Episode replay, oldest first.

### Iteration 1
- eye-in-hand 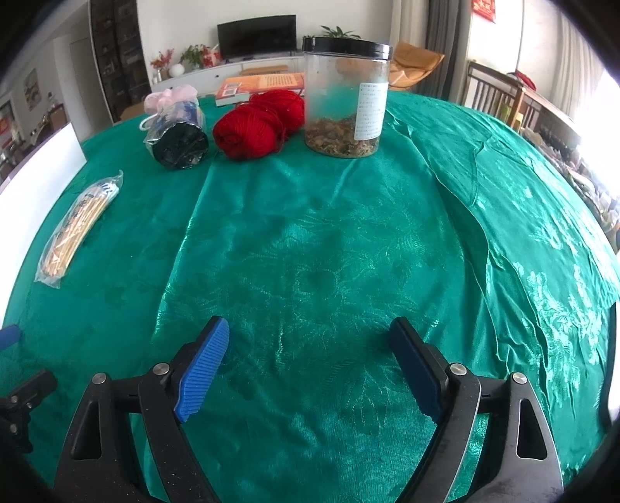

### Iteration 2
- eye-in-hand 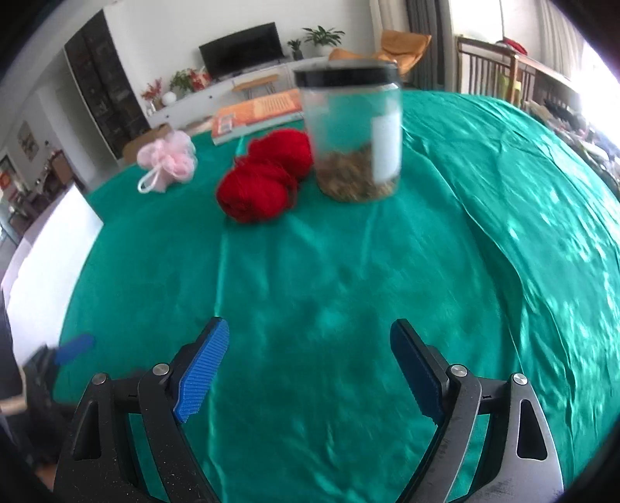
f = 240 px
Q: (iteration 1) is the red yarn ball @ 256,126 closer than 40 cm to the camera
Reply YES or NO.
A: YES
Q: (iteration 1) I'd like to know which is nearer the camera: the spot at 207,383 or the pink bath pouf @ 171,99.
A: the spot at 207,383
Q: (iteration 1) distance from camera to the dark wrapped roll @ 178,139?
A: approximately 19.1 cm
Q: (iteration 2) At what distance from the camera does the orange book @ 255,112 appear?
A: approximately 37.3 cm
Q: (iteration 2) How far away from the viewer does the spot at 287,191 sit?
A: approximately 20.5 cm
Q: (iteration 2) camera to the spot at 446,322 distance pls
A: approximately 12.9 cm
